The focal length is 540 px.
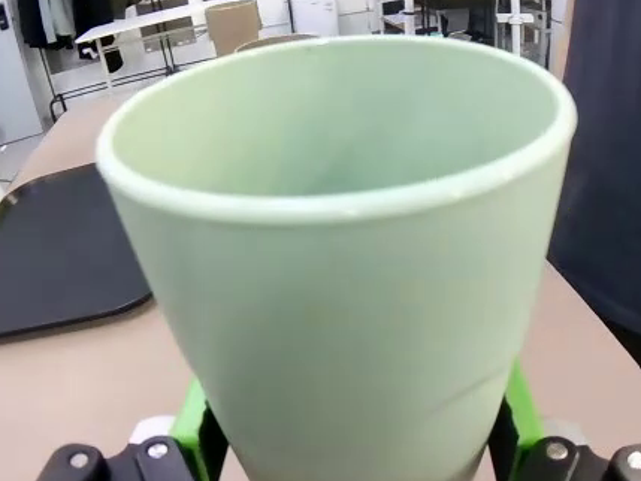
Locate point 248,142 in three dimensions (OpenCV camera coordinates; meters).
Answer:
(-0.015, -0.020, 0.110)

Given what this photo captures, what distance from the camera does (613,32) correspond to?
0.506m

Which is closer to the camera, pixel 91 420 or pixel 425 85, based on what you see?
pixel 425 85

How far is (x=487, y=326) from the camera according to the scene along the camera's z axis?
0.232ft

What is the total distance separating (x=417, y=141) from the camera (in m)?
0.111

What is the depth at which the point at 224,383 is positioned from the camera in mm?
80

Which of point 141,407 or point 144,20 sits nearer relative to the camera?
point 141,407

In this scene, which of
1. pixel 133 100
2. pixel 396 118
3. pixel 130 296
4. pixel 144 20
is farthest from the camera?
pixel 144 20

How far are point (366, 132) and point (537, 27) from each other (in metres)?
3.435

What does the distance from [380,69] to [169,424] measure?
8.8cm

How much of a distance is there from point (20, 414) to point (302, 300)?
37.8cm

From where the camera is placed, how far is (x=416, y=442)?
0.083m

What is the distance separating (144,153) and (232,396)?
44mm

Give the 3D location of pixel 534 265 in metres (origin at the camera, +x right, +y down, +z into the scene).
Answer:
(0.030, 0.004, 0.071)

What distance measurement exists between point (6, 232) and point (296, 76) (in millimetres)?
615

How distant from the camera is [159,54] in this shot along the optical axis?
383.6cm

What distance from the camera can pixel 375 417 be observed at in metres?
0.076

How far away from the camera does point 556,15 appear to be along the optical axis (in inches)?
105.76

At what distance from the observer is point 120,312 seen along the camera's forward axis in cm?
42.0

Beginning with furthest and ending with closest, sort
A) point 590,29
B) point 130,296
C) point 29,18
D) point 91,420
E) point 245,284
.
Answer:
point 29,18, point 590,29, point 130,296, point 91,420, point 245,284

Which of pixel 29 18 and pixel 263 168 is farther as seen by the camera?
pixel 29 18

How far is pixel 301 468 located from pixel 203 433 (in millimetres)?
28

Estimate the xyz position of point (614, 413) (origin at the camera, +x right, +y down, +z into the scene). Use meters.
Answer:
(0.180, 0.108, 0.282)
